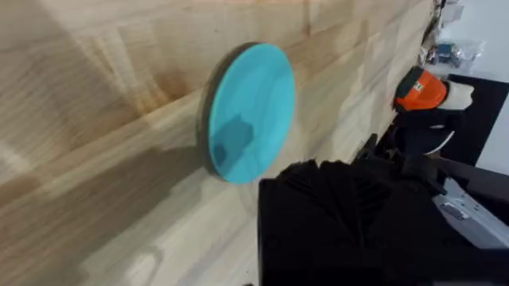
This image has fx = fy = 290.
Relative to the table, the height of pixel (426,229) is 5.5 in.
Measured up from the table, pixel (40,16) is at 0.0 in.
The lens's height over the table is 5.3 in.
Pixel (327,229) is 4.3 in above the table.
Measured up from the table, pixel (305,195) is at 3.7 in.
